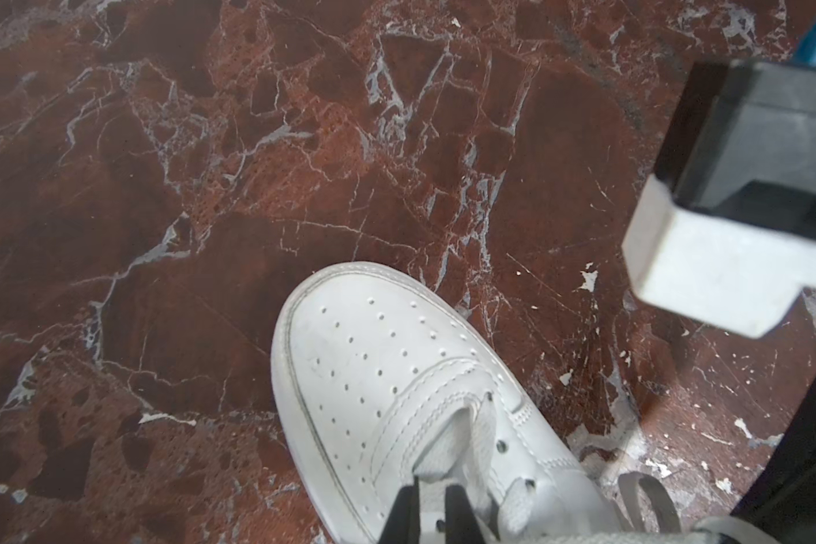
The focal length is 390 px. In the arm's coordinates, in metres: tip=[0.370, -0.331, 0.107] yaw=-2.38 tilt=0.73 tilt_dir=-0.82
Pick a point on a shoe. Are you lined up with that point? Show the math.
Shoe: pixel (401, 401)
Spot straight below the gripper: (426, 454)
Offset right in the picture ~ -0.009 m
Offset up in the picture ~ 0.024 m
Picture right, in the arm's axes = (cos(yaw), sin(yaw)) = (cos(-2.38), sin(-2.38)) = (-0.724, -0.690)
Picture up, in the arm's axes = (-sin(yaw), cos(yaw)) = (0.690, -0.724)
Move = offset right * picture right + offset up * picture up = -0.009 * (-0.724, -0.690) + 0.024 * (0.690, -0.724) = (0.023, -0.011) m
Goal = tip + move = (0.370, -0.331) + (0.023, -0.011) = (0.393, -0.342) m
Distance to move = sqrt(0.023**2 + (-0.011)**2) = 0.025 m
Lined up (within 0.02 m)? 0.025 >= 0.02, so no
